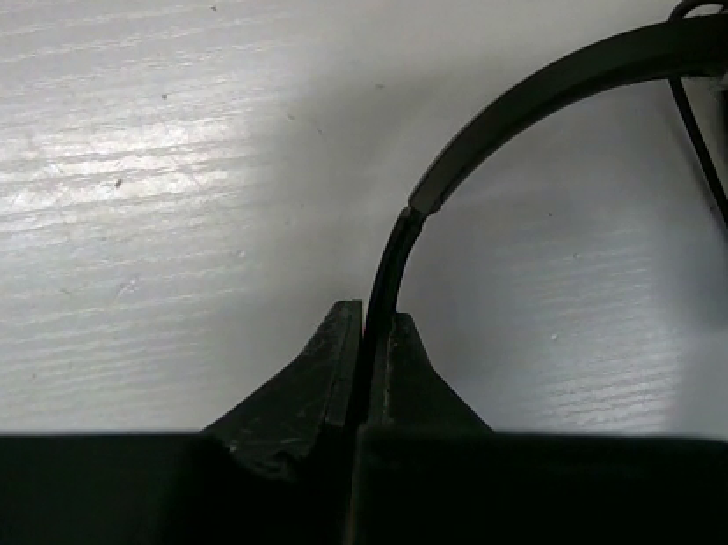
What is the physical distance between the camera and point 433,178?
126 millimetres

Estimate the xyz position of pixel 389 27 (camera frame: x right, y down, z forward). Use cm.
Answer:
(0.6, -5.8, 16.0)

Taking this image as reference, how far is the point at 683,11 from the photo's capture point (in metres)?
0.159

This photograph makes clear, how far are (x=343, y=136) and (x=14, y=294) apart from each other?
8.4 cm

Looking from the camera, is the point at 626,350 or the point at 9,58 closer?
the point at 9,58

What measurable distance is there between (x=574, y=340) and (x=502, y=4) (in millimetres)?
85

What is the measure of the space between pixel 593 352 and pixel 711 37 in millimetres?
87

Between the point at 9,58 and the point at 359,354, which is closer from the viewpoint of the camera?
the point at 359,354

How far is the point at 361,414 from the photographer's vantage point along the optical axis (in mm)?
101

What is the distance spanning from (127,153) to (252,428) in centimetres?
9.7

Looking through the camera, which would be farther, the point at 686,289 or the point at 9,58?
the point at 686,289

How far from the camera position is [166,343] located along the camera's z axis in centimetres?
16.7

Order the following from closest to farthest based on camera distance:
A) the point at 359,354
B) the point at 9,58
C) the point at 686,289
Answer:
the point at 359,354
the point at 9,58
the point at 686,289

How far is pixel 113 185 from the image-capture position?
161mm

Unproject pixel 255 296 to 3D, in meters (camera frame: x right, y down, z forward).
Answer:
(-0.026, 0.006, 0.167)

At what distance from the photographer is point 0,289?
0.162m

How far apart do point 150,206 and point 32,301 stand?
3.5 cm

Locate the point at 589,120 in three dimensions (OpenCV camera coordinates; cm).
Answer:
(5.6, -3.8, 16.7)

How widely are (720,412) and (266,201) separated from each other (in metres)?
0.132

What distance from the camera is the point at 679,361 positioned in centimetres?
17.9

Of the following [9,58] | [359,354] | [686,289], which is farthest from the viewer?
[686,289]

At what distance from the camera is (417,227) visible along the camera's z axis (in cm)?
12.9

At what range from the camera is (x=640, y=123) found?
0.168 metres
